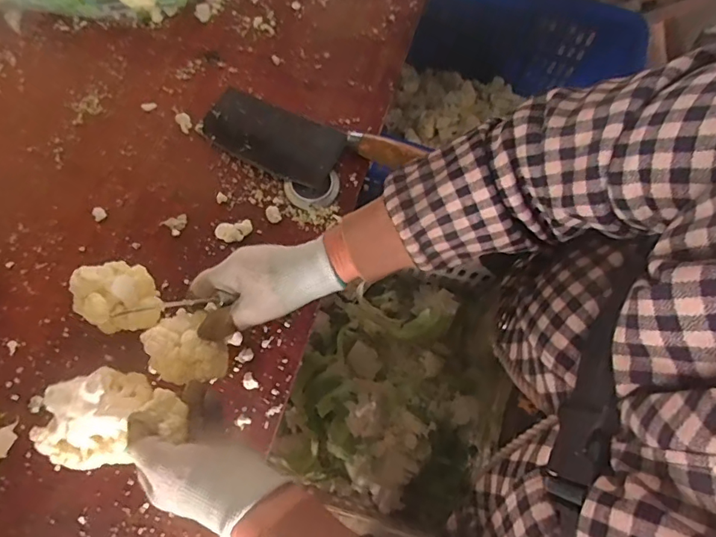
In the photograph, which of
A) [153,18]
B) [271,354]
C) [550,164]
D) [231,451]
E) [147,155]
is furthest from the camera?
[153,18]

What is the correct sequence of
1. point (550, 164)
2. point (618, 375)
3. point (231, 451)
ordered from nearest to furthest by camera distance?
point (618, 375)
point (550, 164)
point (231, 451)

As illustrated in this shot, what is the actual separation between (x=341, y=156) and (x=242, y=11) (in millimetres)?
270

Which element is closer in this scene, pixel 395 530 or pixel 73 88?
pixel 395 530

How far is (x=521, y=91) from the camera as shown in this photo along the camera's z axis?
3.309 feet

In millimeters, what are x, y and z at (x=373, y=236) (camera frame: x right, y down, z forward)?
(12, -27, 407)

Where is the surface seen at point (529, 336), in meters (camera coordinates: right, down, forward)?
(0.117, 0.047, 0.337)

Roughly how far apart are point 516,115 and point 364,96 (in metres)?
0.304

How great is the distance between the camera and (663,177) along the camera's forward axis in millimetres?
257

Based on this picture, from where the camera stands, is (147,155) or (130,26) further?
(130,26)

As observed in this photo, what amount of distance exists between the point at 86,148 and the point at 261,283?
0.328 m

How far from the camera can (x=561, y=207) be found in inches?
12.79

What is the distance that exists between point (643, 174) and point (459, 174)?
4.94 inches

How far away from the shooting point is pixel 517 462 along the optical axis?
1.007 ft

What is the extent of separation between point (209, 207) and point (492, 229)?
1.071 ft

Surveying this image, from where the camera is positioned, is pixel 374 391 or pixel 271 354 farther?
pixel 374 391

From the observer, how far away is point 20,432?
1.486ft

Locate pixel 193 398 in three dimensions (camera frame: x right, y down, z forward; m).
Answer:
(-0.151, 0.119, 0.437)

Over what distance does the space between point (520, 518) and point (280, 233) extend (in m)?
0.371

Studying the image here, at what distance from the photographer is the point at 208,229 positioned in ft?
1.775

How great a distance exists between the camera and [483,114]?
35.56 inches

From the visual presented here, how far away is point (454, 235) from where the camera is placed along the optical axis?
1.254 ft

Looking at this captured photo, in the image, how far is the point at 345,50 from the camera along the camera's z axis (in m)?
0.647
